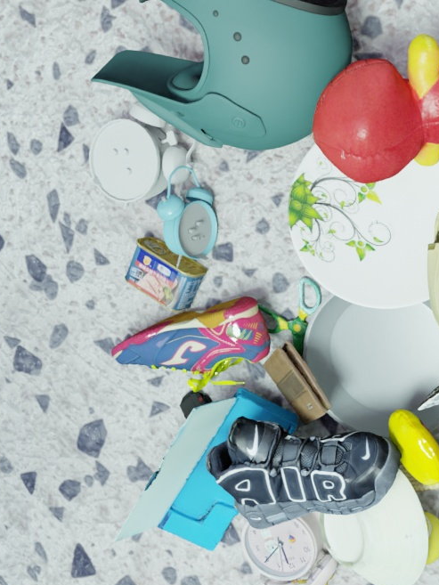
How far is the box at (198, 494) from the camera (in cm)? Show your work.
Edges: (116, 539), (296, 416)
True span ~ 28.6 cm
Span in pixels = sqrt((296 - 116)**2 + (539 - 416)**2) = 218 px
Focal length ~ 820 px
Distance = focal length * true span / span in pixels = 820 * 28.6 / 218 = 107.6 cm
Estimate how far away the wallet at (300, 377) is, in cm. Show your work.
Edges: (274, 350), (320, 418)
True span ~ 10.2 cm
Span in pixels = sqrt((320 - 274)**2 + (418 - 350)**2) = 82 px
Distance = focal length * true span / span in pixels = 820 * 10.2 / 82 = 102.0 cm
